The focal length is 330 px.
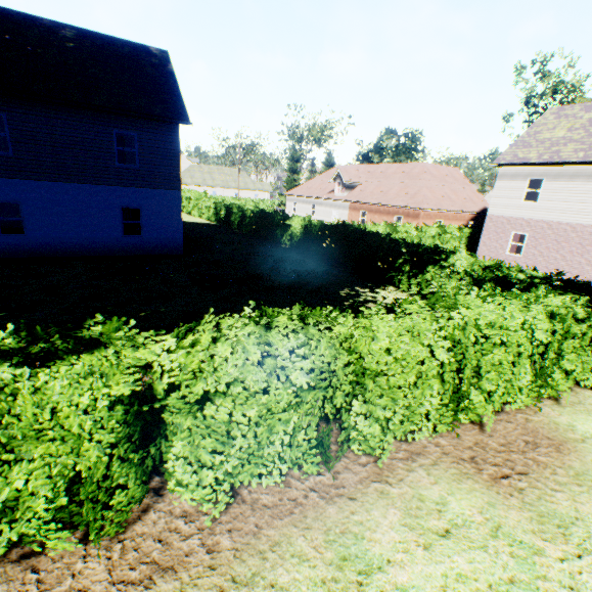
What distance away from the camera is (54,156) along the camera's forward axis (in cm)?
1491

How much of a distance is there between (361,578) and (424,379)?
2655mm

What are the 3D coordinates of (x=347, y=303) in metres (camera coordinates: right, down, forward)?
(2.01, 0.29, 12.93)

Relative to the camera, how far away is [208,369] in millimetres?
3455

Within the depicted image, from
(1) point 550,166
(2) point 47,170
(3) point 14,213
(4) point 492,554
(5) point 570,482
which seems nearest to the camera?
(4) point 492,554

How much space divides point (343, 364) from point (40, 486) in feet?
11.6

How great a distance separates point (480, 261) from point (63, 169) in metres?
18.2

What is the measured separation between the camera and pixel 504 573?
3783 millimetres

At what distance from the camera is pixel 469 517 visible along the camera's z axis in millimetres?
4425

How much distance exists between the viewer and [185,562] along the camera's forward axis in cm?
357

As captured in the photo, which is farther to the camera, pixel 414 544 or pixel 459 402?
pixel 459 402

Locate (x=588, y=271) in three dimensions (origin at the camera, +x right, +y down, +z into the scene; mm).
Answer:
(17303, -1435, 19665)

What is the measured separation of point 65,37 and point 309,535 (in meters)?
23.9

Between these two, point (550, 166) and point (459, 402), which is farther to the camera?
point (550, 166)

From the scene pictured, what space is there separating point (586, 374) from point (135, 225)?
19.1m

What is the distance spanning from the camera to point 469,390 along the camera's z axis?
217 inches

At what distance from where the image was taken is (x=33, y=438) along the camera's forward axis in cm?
306

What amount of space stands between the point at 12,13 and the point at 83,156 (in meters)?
8.37

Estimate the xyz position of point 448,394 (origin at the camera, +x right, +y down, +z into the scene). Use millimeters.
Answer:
(2507, 1621, 5395)

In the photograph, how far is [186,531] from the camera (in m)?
3.90

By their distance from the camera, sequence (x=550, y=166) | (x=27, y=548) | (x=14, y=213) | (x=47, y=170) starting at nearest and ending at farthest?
(x=27, y=548), (x=47, y=170), (x=550, y=166), (x=14, y=213)

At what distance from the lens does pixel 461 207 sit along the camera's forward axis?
32.1 meters
